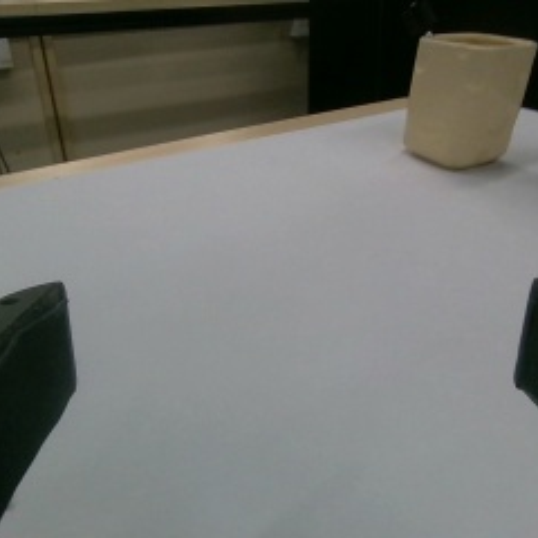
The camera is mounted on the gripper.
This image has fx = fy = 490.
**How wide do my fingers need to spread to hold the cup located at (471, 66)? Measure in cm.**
9.8

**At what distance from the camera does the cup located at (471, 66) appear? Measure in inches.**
16.0

